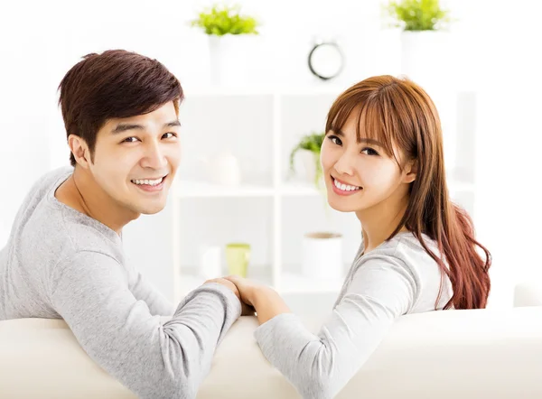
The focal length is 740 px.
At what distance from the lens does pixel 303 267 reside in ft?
11.1

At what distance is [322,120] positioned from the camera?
3.56 m

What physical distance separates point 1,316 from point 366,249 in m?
0.84

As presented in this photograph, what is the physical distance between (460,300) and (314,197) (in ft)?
7.13

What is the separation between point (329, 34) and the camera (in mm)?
3443

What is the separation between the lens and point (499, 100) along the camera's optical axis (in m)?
3.64

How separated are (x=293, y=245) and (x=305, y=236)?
32 cm

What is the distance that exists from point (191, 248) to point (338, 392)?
8.32 feet

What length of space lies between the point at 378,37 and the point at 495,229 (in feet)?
3.78

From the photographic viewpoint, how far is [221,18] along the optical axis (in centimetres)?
312

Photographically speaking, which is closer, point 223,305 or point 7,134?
point 223,305

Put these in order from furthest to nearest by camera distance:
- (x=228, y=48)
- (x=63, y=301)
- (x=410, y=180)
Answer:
(x=228, y=48)
(x=410, y=180)
(x=63, y=301)

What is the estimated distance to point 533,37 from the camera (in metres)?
3.63

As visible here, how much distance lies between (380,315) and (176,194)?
2.04 m

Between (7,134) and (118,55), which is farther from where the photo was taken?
(7,134)

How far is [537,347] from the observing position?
120cm

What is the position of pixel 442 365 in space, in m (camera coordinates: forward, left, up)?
(1.18, -0.27, -0.27)

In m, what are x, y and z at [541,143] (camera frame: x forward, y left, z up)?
(3.70, -1.36, 0.28)

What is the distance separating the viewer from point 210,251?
11.0ft

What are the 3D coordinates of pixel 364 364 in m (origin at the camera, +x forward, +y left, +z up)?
(1.19, -0.15, -0.27)

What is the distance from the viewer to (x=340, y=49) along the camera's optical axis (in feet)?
10.7

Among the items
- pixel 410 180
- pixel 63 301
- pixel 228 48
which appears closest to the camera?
pixel 63 301
